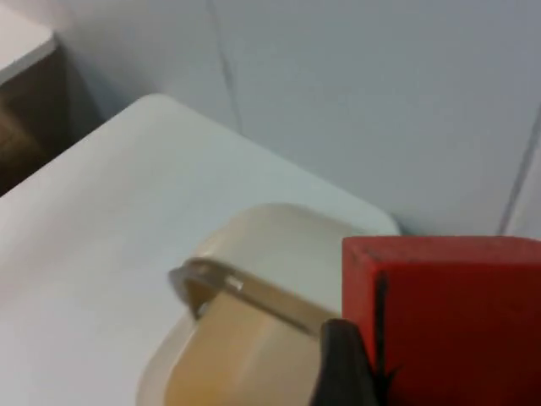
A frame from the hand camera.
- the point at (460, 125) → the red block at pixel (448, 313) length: 0.46 m.
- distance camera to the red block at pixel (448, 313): 0.10 m.
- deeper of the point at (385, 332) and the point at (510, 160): The point at (510, 160).
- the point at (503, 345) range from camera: 0.10 m.
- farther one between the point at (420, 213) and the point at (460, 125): The point at (420, 213).
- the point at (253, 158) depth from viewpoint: 0.77 m.
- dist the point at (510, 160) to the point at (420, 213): 0.16 m.
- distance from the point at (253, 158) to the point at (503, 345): 0.68 m.
